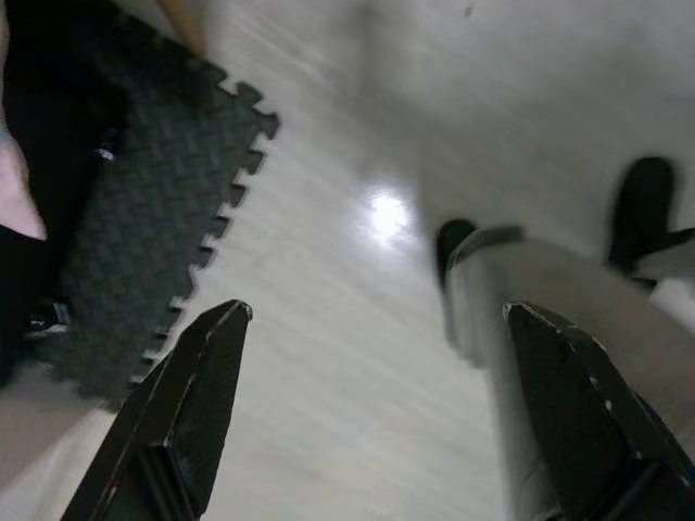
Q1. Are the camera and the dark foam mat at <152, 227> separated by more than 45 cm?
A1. yep

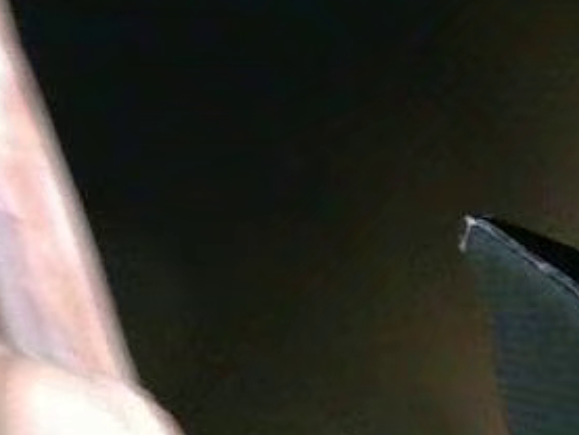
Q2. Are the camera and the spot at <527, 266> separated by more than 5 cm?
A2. yep

